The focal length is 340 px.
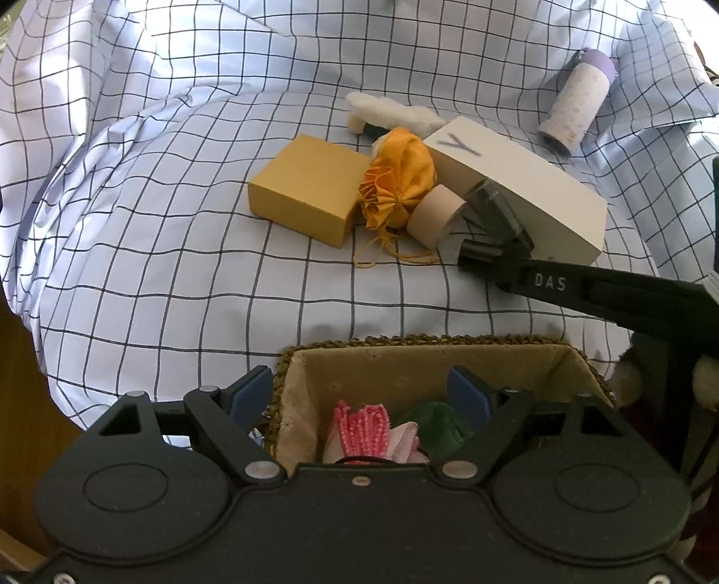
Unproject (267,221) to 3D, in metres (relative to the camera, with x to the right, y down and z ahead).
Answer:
(-0.078, -0.058, 0.264)

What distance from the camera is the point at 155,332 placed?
20.7 centimetres

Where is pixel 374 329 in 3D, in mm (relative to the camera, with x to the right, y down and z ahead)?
(8, 24, 221)

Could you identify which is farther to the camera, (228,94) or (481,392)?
(228,94)

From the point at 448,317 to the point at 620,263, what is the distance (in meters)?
0.232

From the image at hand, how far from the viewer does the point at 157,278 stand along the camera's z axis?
226mm

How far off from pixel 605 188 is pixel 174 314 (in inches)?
21.09

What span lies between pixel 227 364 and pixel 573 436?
7.74 inches

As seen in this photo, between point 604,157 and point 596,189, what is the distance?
8.2 centimetres

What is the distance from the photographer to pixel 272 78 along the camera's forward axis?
1.284 ft

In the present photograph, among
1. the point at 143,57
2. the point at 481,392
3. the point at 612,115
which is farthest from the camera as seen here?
the point at 612,115

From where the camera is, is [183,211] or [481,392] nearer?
[481,392]

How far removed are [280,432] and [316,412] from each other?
5.2 centimetres

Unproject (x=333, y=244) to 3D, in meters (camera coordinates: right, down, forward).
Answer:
(-0.023, -0.037, 0.257)

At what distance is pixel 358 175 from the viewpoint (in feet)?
0.853

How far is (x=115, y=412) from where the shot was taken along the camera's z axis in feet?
0.230

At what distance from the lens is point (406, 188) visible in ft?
0.767

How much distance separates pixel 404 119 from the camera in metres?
0.304

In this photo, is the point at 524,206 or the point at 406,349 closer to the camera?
the point at 406,349

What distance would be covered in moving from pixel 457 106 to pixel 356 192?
0.993ft

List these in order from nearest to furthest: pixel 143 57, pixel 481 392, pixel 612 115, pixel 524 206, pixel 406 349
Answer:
1. pixel 481 392
2. pixel 406 349
3. pixel 524 206
4. pixel 143 57
5. pixel 612 115

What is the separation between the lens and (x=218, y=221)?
255 millimetres

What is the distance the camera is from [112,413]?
6.9cm
